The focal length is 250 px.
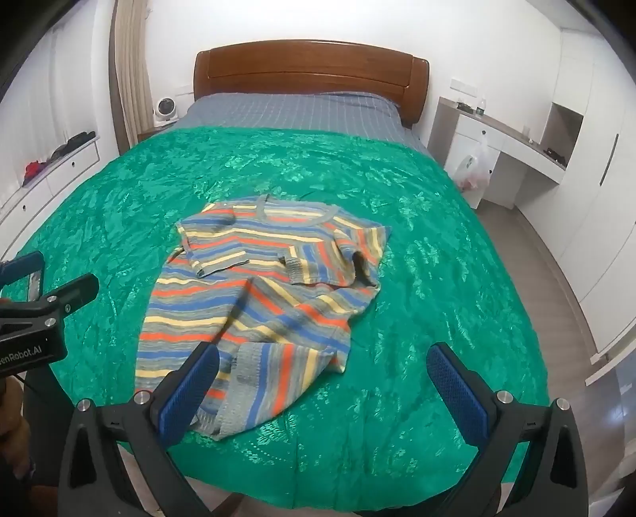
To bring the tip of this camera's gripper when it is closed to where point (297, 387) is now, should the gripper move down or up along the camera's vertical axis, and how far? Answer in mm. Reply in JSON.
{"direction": "down", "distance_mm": 91}

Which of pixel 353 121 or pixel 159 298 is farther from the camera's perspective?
pixel 353 121

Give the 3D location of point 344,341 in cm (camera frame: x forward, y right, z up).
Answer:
(30.1, 2.8, -8.7)

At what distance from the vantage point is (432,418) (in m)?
0.252

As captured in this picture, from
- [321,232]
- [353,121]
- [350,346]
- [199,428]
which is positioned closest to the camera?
[199,428]

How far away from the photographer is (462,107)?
1309 millimetres

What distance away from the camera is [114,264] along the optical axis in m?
0.367

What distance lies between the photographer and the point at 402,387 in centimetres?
28.2

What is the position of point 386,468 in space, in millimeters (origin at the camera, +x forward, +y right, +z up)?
(215, 77, -235)

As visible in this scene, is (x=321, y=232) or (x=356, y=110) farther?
(x=356, y=110)

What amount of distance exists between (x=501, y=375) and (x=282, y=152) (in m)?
0.875

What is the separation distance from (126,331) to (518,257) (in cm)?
213.6

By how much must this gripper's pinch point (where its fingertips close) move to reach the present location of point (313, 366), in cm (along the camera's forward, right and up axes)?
(11.8, -1.0, -6.3)

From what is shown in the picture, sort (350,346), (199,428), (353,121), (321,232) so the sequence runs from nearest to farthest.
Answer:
(199,428) → (350,346) → (321,232) → (353,121)

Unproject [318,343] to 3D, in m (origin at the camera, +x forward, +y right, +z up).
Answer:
(0.298, -0.004, -0.088)

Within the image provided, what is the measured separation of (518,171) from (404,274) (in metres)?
2.355

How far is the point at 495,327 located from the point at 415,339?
167 mm

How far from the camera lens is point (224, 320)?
29.5 cm

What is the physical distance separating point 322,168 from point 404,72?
139.9 cm

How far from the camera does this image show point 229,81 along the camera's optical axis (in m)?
1.362

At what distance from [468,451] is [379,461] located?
0.127 metres

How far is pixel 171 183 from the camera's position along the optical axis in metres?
0.593

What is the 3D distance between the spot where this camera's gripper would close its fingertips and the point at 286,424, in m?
0.190

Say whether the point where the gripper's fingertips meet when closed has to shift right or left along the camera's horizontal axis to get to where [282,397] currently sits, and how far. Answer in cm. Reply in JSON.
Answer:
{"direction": "left", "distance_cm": 4.5}

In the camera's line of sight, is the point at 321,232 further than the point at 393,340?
Yes

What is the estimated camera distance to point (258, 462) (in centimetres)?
21.2

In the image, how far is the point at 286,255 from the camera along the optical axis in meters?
0.385
